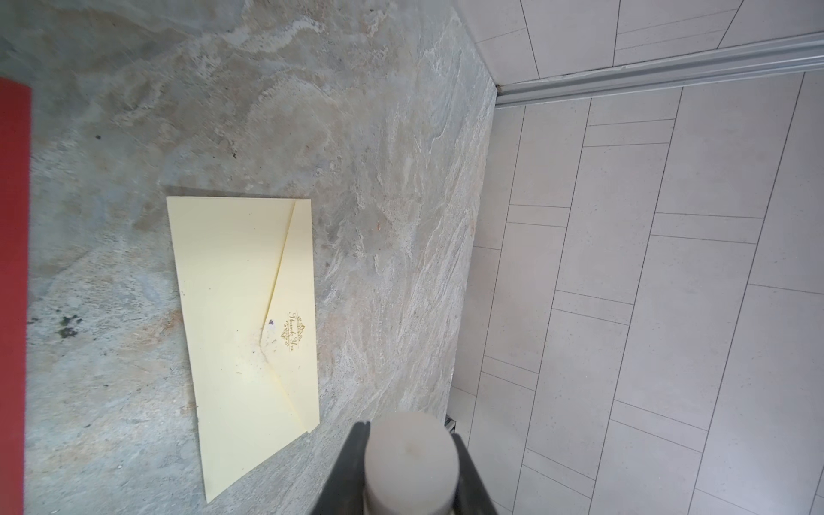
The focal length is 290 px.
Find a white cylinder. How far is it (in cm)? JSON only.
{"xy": [410, 460], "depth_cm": 6.6}
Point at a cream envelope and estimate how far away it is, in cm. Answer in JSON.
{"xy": [241, 242], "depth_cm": 21.3}
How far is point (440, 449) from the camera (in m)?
0.070
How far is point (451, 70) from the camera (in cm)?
43.4
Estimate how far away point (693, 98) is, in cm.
48.8
